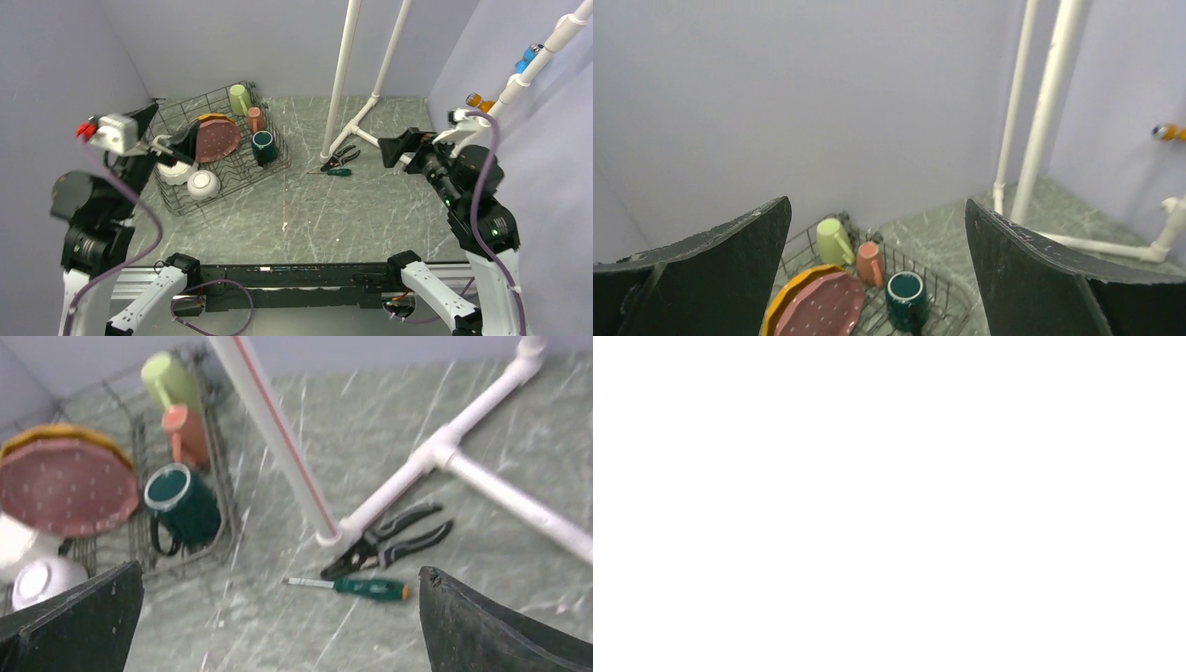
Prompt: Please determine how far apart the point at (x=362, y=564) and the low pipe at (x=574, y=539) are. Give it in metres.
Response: 0.235m.

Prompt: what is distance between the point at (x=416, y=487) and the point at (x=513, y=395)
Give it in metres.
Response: 0.197m.

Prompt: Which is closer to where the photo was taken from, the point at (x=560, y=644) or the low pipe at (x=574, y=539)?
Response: The point at (x=560, y=644).

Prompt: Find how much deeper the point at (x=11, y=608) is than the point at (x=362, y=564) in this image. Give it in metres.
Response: 0.149m.

